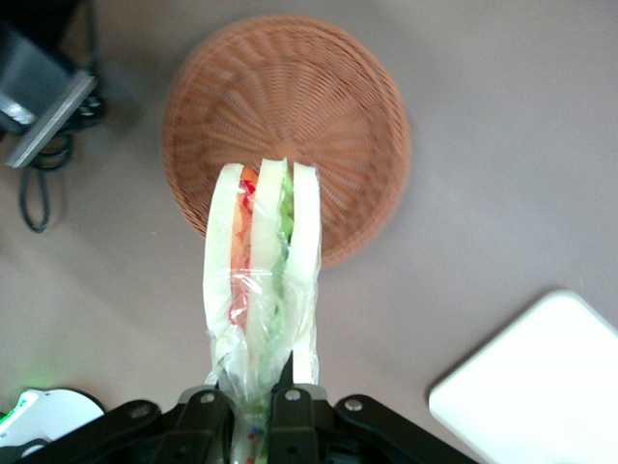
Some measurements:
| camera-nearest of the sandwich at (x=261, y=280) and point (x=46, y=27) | The sandwich at (x=261, y=280) |
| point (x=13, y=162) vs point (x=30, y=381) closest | Point (x=13, y=162) |
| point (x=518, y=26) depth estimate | 426 millimeters |
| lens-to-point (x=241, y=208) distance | 148 millimeters |
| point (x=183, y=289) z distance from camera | 568 millimeters |
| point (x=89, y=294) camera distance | 588 millimeters |
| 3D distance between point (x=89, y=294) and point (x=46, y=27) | 371 millimeters |
